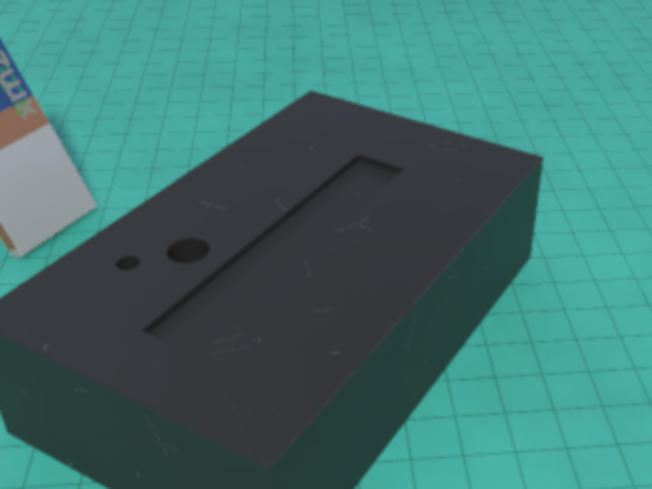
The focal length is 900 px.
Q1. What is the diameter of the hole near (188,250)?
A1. About 15 mm.

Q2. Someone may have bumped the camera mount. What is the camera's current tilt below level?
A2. About 36 deg.

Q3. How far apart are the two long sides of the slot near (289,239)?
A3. About 22 mm.

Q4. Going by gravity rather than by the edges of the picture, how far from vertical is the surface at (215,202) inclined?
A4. About 90 deg.

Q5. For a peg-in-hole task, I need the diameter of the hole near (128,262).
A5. About 8 mm.

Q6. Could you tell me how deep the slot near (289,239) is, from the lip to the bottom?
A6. About 3 mm.

